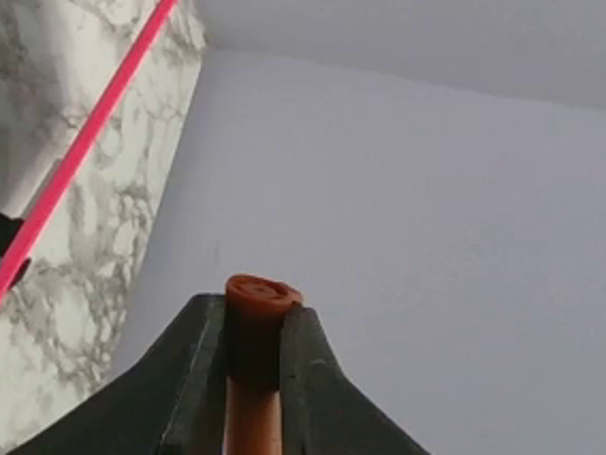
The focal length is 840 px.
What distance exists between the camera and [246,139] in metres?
1.00

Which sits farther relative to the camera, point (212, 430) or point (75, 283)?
point (75, 283)

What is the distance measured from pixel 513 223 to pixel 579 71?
17.8 centimetres

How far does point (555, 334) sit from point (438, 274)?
138mm

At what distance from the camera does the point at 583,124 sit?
3.158 feet

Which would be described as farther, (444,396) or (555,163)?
(555,163)

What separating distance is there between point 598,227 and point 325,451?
0.90m

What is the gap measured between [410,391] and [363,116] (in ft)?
1.07

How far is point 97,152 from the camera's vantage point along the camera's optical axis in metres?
0.76

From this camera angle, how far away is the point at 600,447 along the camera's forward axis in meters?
0.85

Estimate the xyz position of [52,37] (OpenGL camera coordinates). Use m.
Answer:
(-0.191, 0.145, -0.628)

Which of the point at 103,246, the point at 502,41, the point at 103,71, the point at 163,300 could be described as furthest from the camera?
the point at 163,300

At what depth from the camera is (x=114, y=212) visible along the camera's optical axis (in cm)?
82.1

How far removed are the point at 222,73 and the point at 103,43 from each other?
1.051 ft

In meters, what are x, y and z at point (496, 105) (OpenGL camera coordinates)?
(0.226, 0.143, -0.984)

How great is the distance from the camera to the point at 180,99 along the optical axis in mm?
954

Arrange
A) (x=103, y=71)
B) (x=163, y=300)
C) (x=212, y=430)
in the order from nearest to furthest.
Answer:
(x=212, y=430) < (x=103, y=71) < (x=163, y=300)

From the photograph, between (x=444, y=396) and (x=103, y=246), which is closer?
(x=103, y=246)

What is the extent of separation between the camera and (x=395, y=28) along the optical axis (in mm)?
908

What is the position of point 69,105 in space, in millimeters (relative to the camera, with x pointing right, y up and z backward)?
(-192, 100, -679)

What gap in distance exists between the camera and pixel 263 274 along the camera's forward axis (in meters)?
0.95

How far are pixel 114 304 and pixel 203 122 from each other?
263 millimetres

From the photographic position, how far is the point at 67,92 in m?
0.67
